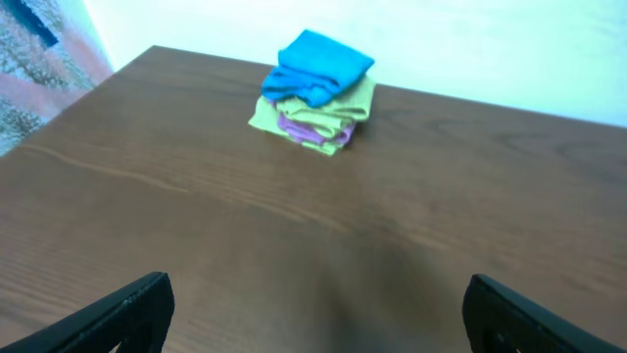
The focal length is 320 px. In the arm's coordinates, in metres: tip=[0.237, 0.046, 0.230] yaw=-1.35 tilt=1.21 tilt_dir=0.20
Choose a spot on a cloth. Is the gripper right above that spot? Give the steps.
Cloth: at (323, 67)
Going straight down, the gripper lands: below the picture
Error right in the picture ≈ 0.017 m
Error up in the picture ≈ 0.367 m
Picture right, in the arm's axes = (cos(yaw), sin(yaw)) = (cos(-1.35), sin(-1.35)) = (0.219, -0.976)
Picture up, in the arm's axes = (-sin(yaw), cos(yaw)) = (0.976, 0.219)
Move = error right · picture right + error up · picture up = 0.017 · (0.219, -0.976) + 0.367 · (0.976, 0.219) = (0.362, 0.064) m
New position = tip + move = (0.237, 0.046) + (0.362, 0.064) = (0.599, 0.110) m
Length of the move = √(0.362² + 0.064²) = 0.368 m
Lined up (within 0.02 m)? 0.368 ≥ 0.02, so no
